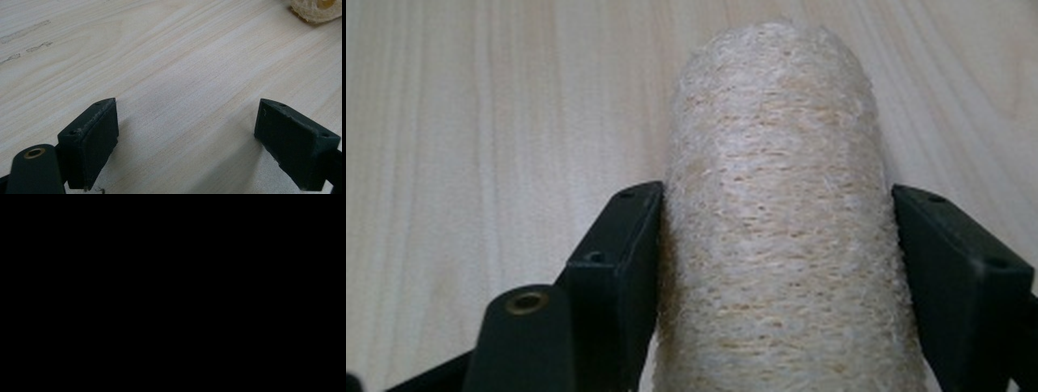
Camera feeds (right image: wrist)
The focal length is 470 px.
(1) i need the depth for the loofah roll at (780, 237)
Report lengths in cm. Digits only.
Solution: 6
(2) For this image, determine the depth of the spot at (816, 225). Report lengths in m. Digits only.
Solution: 0.06
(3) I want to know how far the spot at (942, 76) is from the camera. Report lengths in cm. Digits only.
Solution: 14
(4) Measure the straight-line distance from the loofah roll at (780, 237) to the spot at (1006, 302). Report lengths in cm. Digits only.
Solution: 3
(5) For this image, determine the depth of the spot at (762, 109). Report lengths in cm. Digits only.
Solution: 7
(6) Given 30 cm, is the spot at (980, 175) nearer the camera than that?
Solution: Yes
